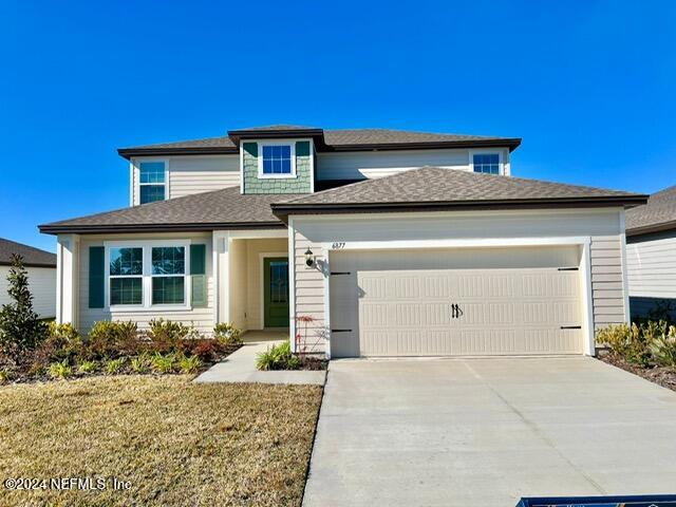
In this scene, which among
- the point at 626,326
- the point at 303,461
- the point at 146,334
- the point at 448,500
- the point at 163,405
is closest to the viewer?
the point at 448,500

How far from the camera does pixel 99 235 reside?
399 inches

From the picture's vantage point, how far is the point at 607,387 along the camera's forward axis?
5.68 m

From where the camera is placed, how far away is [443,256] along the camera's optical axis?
7809 mm

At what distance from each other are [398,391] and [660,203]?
501 inches

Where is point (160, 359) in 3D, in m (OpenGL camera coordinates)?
(-3.36, -2.00, -7.16)

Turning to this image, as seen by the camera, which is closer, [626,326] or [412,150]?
[626,326]

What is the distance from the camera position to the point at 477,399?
17.1 feet

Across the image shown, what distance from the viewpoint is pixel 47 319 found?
17.6m

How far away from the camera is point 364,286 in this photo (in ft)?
25.5

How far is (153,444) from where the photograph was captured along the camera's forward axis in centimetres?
386

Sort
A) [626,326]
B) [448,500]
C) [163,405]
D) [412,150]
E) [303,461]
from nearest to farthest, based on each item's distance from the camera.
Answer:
[448,500]
[303,461]
[163,405]
[626,326]
[412,150]

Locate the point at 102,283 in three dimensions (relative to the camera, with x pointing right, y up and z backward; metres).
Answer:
(-6.27, -0.80, -10.13)

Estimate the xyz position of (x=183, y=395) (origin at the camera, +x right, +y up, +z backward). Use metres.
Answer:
(-2.24, -2.05, -5.49)

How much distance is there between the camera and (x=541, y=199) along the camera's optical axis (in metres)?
7.46

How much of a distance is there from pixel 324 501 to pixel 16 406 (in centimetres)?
484

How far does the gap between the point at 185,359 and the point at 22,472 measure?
397 centimetres

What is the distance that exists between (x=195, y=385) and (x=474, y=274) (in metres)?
5.60

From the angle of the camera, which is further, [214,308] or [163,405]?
[214,308]

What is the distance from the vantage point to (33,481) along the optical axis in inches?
127

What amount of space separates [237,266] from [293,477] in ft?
26.8

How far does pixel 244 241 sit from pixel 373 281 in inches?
210

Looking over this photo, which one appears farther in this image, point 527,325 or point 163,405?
point 527,325
